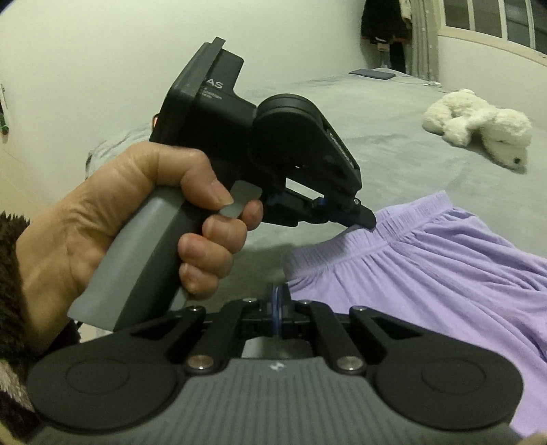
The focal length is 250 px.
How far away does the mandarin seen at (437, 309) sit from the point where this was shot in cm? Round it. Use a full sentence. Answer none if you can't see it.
none
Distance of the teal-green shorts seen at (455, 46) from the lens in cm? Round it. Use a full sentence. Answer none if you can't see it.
none
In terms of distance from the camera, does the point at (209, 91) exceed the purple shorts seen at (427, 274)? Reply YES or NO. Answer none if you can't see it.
NO
